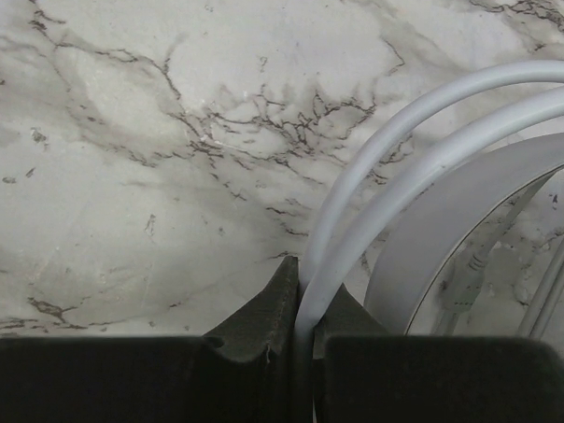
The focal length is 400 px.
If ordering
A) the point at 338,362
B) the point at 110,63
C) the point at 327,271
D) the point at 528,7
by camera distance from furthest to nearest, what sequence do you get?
the point at 528,7, the point at 110,63, the point at 327,271, the point at 338,362

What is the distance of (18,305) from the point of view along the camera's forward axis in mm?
176

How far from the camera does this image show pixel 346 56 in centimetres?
19.0

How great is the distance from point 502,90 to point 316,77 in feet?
0.335

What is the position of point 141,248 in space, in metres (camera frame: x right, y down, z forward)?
(-0.060, 0.016, 0.181)

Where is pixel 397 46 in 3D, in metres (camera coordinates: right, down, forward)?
(0.057, -0.081, 0.193)

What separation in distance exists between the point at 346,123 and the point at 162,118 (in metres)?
0.083

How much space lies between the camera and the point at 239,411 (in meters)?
0.049

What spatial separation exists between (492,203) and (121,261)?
14.9 cm

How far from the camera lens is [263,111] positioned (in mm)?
186

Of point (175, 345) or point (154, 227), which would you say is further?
point (154, 227)

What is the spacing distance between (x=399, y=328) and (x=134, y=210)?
124 mm

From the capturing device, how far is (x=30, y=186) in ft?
0.569

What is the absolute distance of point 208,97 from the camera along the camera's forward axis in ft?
0.596

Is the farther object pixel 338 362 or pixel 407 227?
pixel 407 227

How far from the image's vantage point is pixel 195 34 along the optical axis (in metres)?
0.179

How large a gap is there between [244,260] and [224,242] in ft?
0.040

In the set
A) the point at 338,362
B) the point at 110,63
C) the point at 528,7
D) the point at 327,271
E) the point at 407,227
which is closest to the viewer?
the point at 338,362

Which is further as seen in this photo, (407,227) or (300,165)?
(300,165)

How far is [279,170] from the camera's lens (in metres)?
0.188

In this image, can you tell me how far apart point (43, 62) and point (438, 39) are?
0.579ft

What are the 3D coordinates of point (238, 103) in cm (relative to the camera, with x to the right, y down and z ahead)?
(-1.9, -4.8, 18.4)

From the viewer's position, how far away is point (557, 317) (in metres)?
0.218
